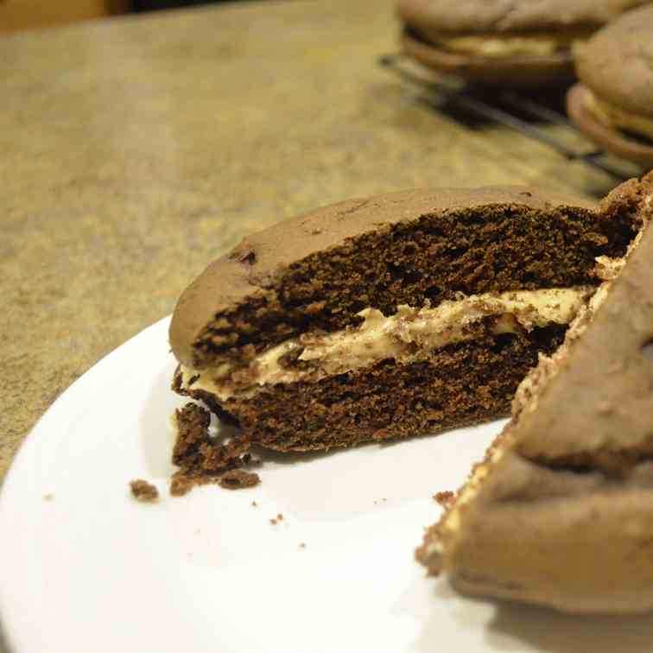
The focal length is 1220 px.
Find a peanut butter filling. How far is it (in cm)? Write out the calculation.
Pixel: (392, 338)
Edges: (185, 386), (592, 289)
Apparent span = √((592 - 185)² + (386 - 289)²) = 418 px
Real span ≈ 7.4 cm
Distance = focal length · real span / apparent span = 1220 · 7.4 / 418 = 21.6 cm
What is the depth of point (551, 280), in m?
0.221
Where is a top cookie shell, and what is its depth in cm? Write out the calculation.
Pixel: (314, 238)
Edges: (173, 314), (591, 204)
Apparent span = √((591 - 173)² + (314 - 204)²) = 432 px
Real span ≈ 7.4 cm
Distance = focal length · real span / apparent span = 1220 · 7.4 / 432 = 20.9 cm
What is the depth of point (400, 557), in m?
0.191
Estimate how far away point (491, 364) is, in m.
0.223
